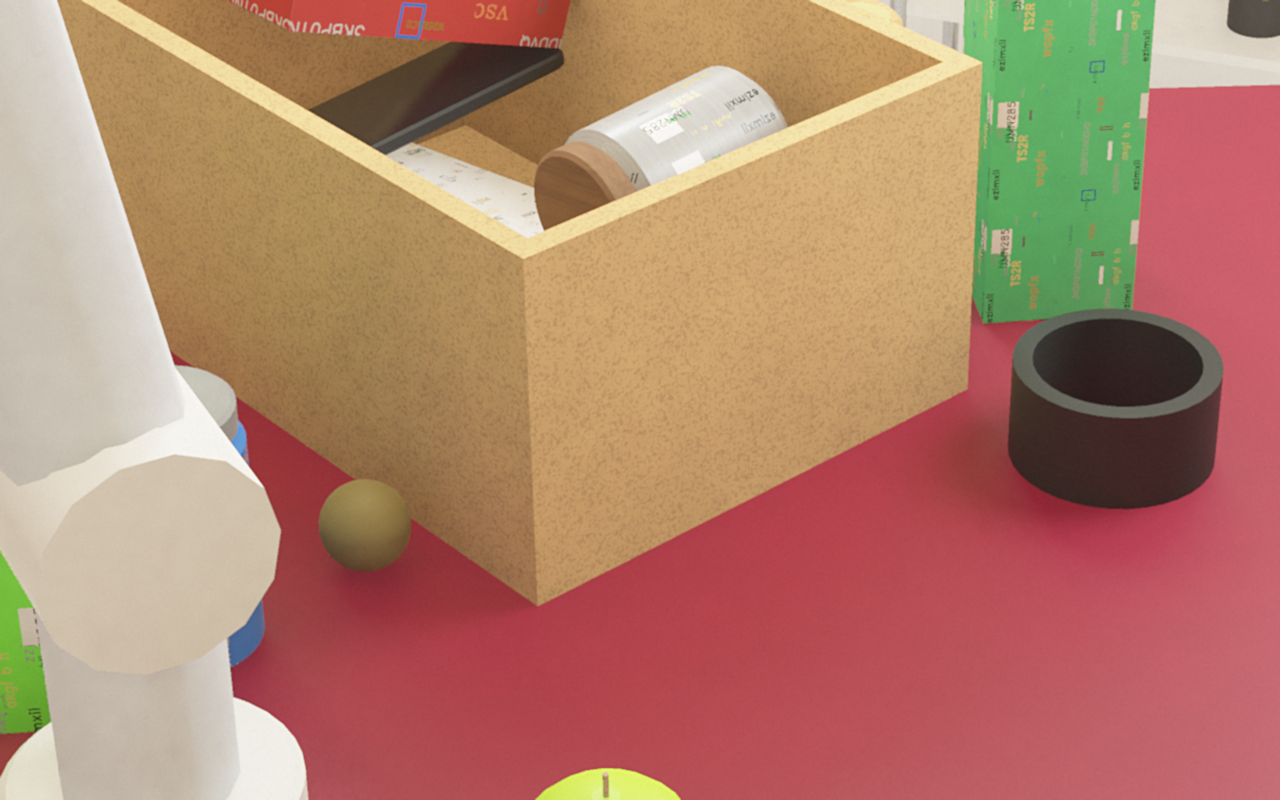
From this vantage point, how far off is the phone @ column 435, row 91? approximately 1.55 meters
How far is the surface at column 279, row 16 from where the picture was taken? approximately 1.47 meters
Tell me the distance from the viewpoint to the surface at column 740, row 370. approximately 1.38 meters
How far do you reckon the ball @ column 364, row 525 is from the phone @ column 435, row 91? approximately 0.29 meters
